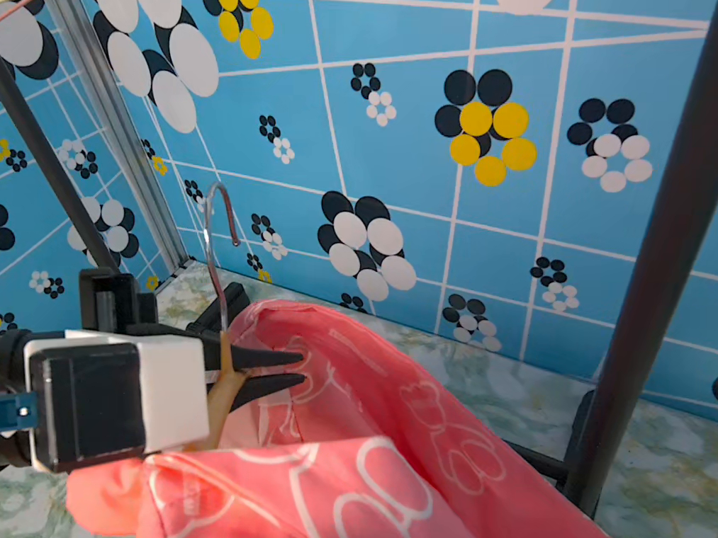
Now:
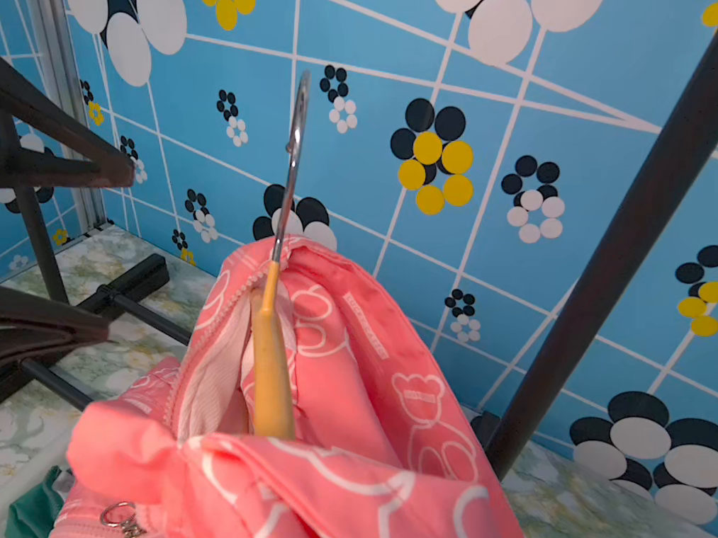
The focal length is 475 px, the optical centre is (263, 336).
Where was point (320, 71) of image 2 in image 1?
[349, 72]
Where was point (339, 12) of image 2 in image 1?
[353, 10]
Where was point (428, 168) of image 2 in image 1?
[481, 139]
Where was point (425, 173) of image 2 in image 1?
[479, 144]
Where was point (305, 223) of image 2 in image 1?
[366, 222]
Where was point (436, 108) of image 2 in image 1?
[476, 76]
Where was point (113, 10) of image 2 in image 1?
[154, 71]
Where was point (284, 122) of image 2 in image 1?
[325, 129]
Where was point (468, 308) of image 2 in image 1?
[559, 274]
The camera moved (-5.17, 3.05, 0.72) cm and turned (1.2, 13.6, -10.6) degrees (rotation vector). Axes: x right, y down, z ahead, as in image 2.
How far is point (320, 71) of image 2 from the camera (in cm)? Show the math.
Same point in image 1: (349, 72)
Lens distortion: small, but non-square pixels can throw off triangulation
Estimated depth ≈ 56.3 cm
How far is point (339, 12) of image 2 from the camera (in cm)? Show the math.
Same point in image 1: (353, 10)
Lens distortion: small, but non-square pixels can throw off triangulation
Estimated depth ≈ 51.8 cm
